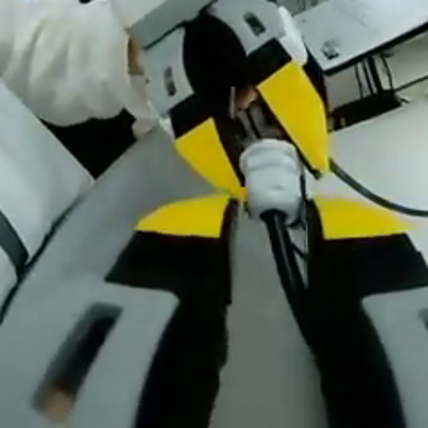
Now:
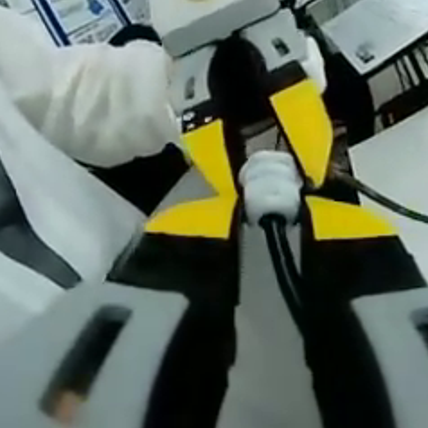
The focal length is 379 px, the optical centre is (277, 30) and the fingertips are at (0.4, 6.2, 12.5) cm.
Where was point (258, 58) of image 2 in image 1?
[234, 38]
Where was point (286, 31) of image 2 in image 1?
[260, 6]
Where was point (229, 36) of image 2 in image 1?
[196, 16]
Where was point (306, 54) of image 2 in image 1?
[284, 31]
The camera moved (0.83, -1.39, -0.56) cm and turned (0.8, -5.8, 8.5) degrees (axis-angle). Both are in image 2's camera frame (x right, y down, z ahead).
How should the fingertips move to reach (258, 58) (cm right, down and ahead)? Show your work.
Match in image 1: (234, 38)
Lens distortion: small
Without the rotation = (234, 38) rotated by (-0.8, 5.8, -8.5) degrees = (274, 47)
Shift in x = 274 − 258 = 16 px
Pixels from centre = 274 − 277 = -3 px
Depth = (focal length × move right − pixels from centre × move ahead) / shift = (379 × 0.83 − (-3) × (-0.56)) / 16 = (314.57 − 1.68) / 16 = 312.89 / 16 = 19.6 cm
Right of the camera = (x − centre x) × depth / focal length = (258 − 277) × 19.6 / 379 = -1.0 cm
Down from the camera = (y − centre y) × depth / focal length = (58 − 30) × 19.6 / 379 = 1.4 cm
From the fingertips = (right, down, depth) − fingertips = (-1.0, 1.4, 19.6) − (0.4, 6.2, 12.5) = (-1.4, -4.8, 7.1) cm
Between the fingers? no
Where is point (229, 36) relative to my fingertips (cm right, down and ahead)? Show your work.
Match in image 1: (196, 16)
Lens distortion: small
Without the rotation = (196, 16) rotated by (-0.8, 5.8, -8.5) degrees = (235, 31)
Shift in x = 235 − 229 = 6 px, too small to triangulate
Estimated depth ≈ 24.1 cm
Right of the camera = (x − centre x) × depth / focal length = (229 − 277) × 24.1 / 379 = -3.1 cm
Down from the camera = (y − centre y) × depth / focal length = (36 − 30) × 24.1 / 379 = 0.4 cm
From the fingertips = (right, down, depth) − fingertips = (-3.1, 0.4, 24.1) − (0.4, 6.2, 12.5) = (-3.5, -5.8, 11.6) cm
Between the fingers? no
